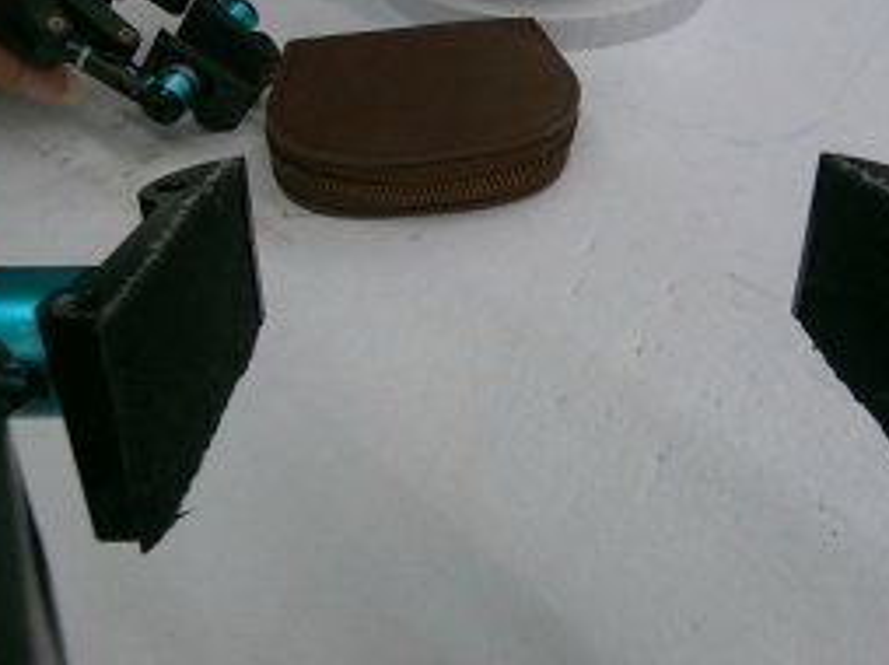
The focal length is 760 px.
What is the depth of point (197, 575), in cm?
16.7
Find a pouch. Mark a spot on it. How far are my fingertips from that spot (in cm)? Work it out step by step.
Where the fingertips would meet: at (528, 288), depth ≈ 11.2 cm
Pouch: at (421, 113), depth ≈ 24.7 cm
Forward = object depth - fingertip depth = 24.7 - 11.2 = 13.5 cm
Right of the fingertips ≈ -2.4 cm
Down from the fingertips ≈ -4.9 cm
Straight-line distance = √(forward² + right² + down²) = √(13.5² + (-2.4)² + (-4.9)²) = 14.6 cm
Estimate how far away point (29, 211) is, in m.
0.258
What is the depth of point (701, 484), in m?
0.181
